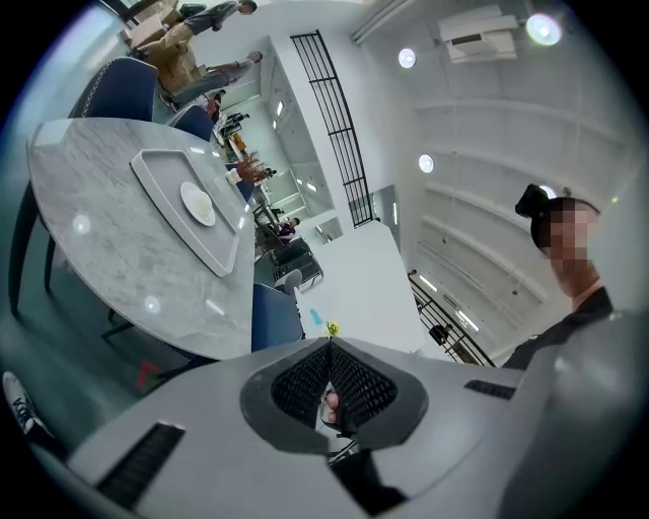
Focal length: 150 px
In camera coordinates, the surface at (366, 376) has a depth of 6.9 centimeters.
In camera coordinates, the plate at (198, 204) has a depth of 37.7 centimeters.
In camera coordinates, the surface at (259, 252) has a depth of 311.3 centimeters.
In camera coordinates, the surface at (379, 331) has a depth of 257.0 centimeters.
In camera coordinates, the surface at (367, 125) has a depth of 332.5 centimeters.
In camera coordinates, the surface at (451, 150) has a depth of 297.5 centimeters.
